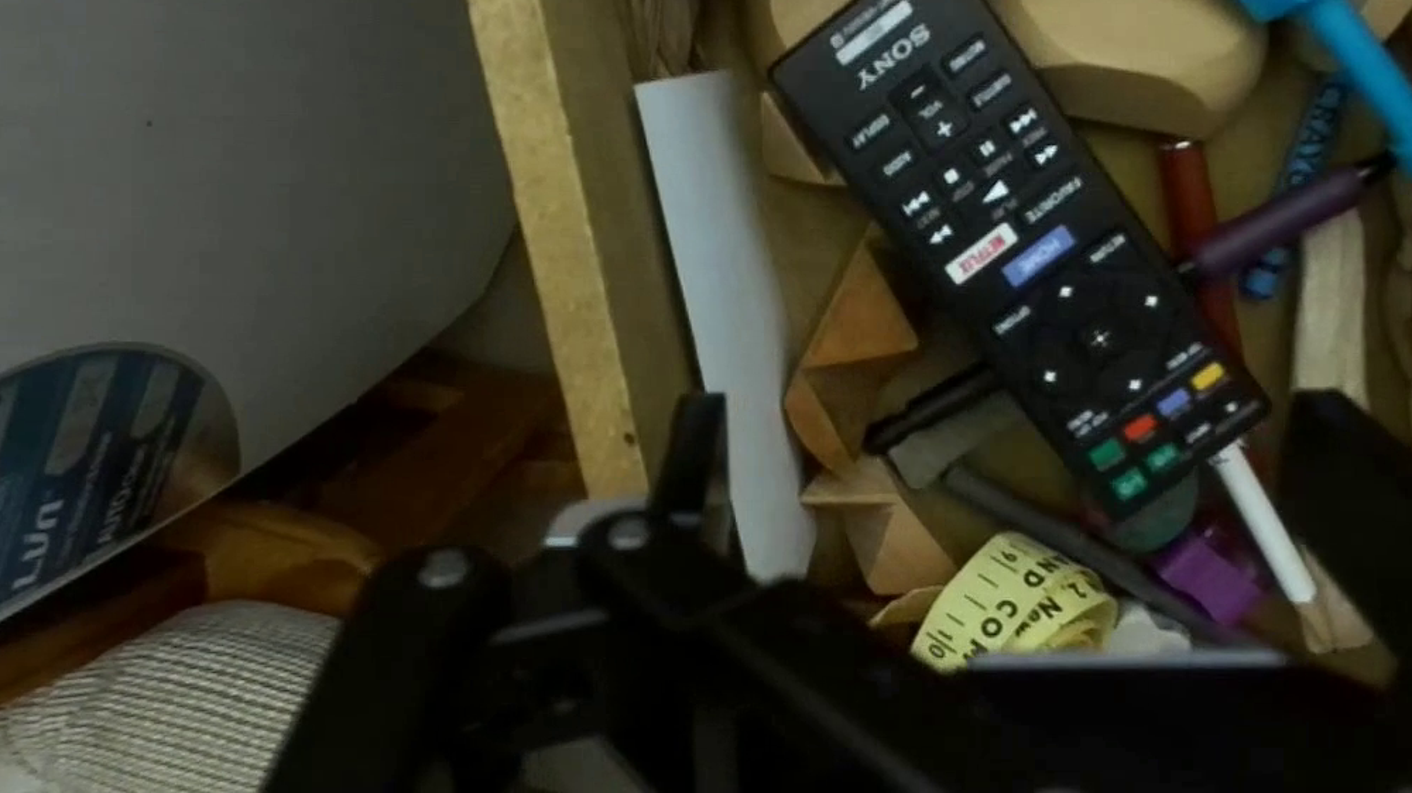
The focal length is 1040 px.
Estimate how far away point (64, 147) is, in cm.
31.1
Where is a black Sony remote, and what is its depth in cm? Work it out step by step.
Location: (1021, 229)
Edges: (845, 5), (1193, 473)
Size in the image = √((1193 - 845)² + (473 - 5)²) = 583 px
True size ≈ 12.3 cm
Depth = focal length × true size / size in the image = 1040 × 12.3 / 583 = 21.9 cm
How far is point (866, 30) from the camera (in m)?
0.20
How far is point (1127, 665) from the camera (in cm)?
9.6
